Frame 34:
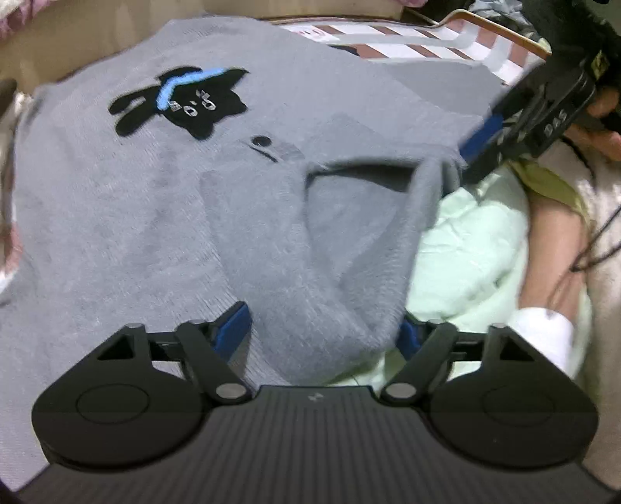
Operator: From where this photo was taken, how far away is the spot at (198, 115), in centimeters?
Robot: Somewhere near 28.3cm.
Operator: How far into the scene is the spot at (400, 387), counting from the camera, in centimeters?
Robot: I'd say 6.3cm.
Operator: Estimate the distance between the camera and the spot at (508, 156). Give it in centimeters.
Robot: Close to 18.1cm.
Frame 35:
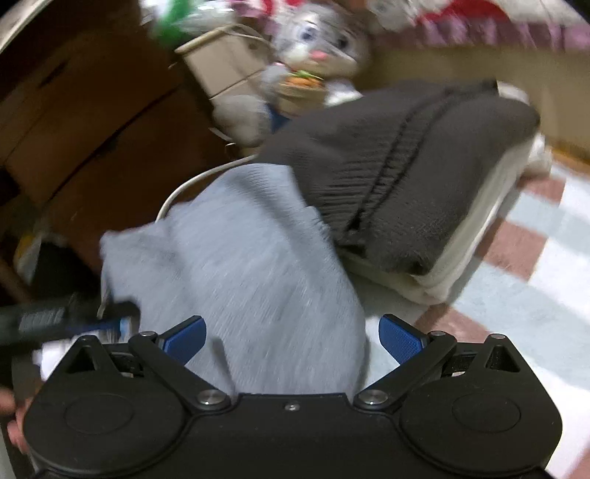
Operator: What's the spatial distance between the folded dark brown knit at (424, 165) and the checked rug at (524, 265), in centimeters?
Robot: I'd say 14.4cm.
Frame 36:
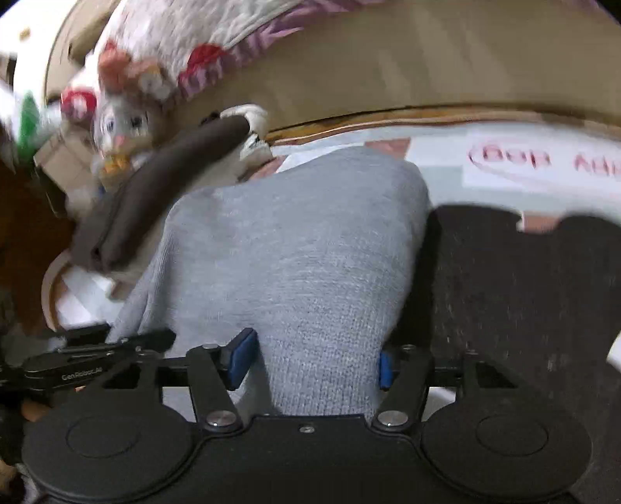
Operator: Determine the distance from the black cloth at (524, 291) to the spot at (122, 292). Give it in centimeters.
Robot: ~56.5cm
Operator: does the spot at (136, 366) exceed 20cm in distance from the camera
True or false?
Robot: false
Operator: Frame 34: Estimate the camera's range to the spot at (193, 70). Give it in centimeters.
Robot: Approximately 33.2cm.
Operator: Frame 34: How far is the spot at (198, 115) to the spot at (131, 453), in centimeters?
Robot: approx 32.4cm
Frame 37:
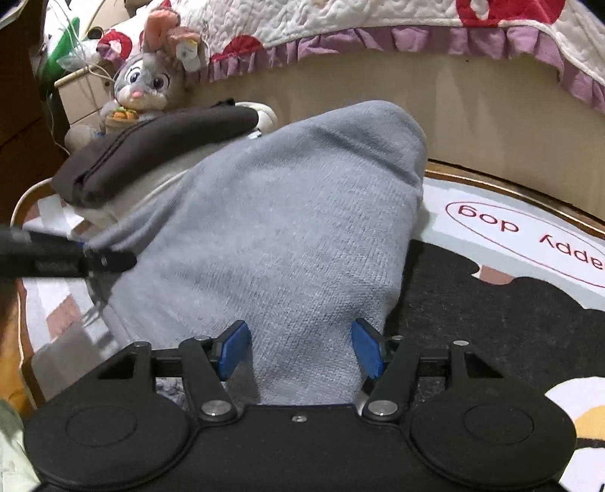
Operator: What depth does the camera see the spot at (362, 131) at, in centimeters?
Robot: 16.9cm, roughly.
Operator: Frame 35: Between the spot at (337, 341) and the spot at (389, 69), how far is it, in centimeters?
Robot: About 57.7cm, straight-line.
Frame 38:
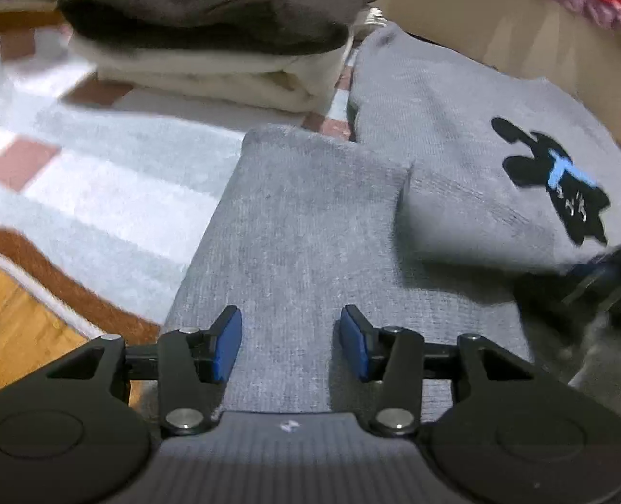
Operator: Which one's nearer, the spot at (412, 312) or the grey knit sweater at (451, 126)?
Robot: Pretty sure it's the spot at (412, 312).
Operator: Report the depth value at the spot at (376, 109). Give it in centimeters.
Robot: Maybe 31.8cm.
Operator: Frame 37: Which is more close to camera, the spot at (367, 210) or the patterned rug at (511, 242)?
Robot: Going with the spot at (367, 210).
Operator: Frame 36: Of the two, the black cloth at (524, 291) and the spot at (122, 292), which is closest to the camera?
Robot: the black cloth at (524, 291)
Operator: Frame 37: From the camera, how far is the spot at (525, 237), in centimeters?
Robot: Roughly 24.5cm from the viewpoint.
